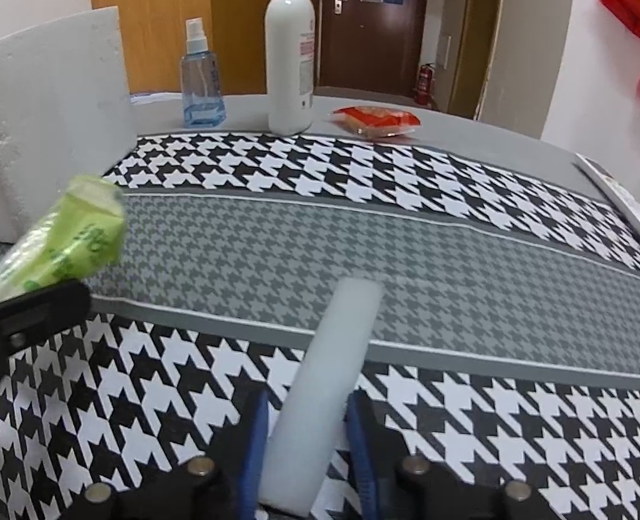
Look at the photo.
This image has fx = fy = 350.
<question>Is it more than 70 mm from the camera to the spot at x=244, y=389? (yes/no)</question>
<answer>yes</answer>
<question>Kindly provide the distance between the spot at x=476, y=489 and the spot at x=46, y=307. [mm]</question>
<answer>I get 142 mm.</answer>
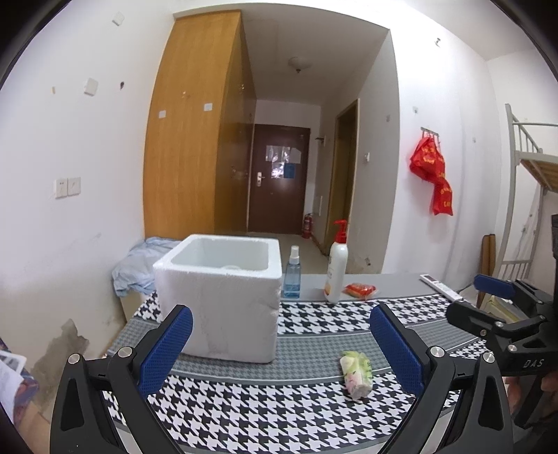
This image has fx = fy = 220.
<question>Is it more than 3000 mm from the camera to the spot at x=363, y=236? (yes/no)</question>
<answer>no</answer>
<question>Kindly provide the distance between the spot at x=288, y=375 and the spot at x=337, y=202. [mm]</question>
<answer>I get 2810 mm.</answer>
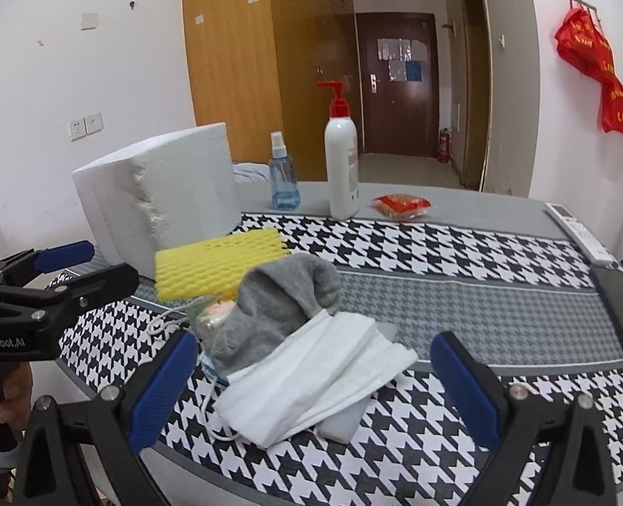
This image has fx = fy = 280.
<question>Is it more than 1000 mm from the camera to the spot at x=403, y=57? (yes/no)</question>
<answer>yes</answer>
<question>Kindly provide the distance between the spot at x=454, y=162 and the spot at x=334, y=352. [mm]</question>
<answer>I get 3417 mm.</answer>
